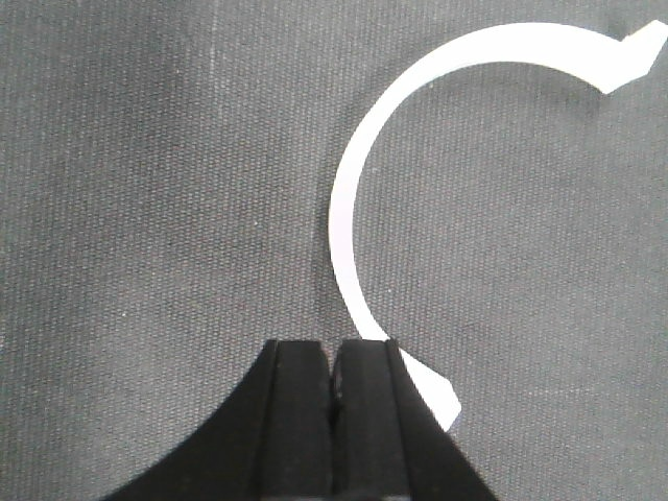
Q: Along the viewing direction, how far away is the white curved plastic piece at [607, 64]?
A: Approx. 8.5 inches
